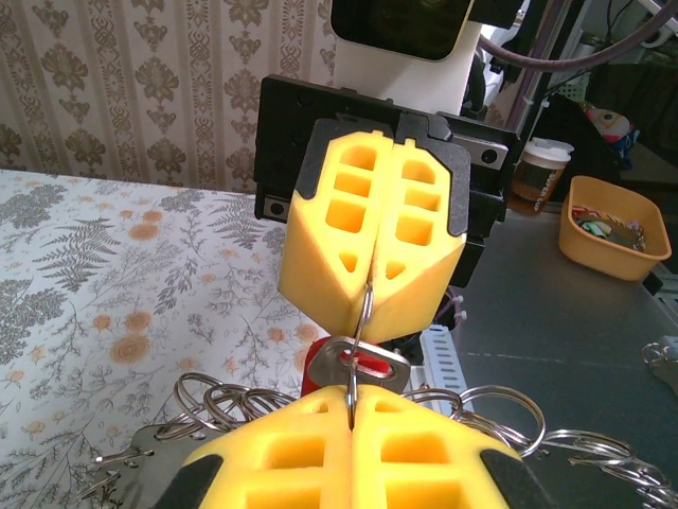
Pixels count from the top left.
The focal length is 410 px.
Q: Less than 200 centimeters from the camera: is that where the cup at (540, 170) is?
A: yes
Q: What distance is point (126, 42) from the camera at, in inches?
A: 24.9 inches
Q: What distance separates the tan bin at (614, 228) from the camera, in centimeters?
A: 79.6 centimeters
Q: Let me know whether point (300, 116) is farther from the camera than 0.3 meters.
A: no
